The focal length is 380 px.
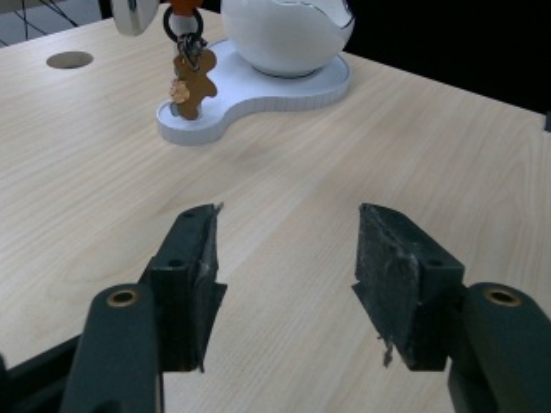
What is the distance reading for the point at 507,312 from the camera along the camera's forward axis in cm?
6.5

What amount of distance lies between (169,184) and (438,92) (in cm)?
32.5

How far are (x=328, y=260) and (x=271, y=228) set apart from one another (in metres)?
0.043

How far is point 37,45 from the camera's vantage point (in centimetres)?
42.7

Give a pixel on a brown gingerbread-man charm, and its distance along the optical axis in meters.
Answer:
(190,81), 0.283 meters

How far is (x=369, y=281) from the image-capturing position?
9.9 cm

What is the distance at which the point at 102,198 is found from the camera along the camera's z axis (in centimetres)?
25.4

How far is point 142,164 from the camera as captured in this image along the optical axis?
0.286 meters

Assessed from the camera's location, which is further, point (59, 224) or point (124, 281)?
point (59, 224)

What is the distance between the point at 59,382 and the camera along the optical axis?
0.206 ft

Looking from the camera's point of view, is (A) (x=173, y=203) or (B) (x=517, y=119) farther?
(B) (x=517, y=119)

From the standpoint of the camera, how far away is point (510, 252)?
259 millimetres

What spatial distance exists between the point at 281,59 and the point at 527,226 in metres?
0.249

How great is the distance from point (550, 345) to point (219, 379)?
0.489ft

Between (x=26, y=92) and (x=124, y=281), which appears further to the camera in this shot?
(x=26, y=92)

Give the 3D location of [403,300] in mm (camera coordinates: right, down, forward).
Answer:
(27, 20, 81)

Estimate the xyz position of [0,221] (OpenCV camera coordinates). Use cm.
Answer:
(-17.6, 0.9, 22.9)

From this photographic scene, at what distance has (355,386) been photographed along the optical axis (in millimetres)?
182
